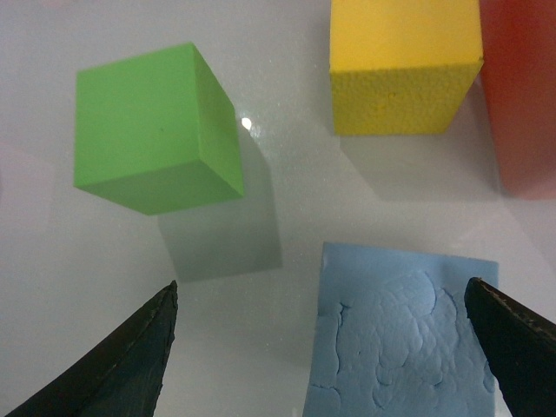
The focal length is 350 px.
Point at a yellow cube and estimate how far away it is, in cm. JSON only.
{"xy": [404, 65], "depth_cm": 14.0}
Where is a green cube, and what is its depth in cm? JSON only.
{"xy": [152, 130], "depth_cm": 15.4}
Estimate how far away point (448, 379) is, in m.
0.104
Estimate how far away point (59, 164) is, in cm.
24.4
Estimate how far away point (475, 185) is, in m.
0.188
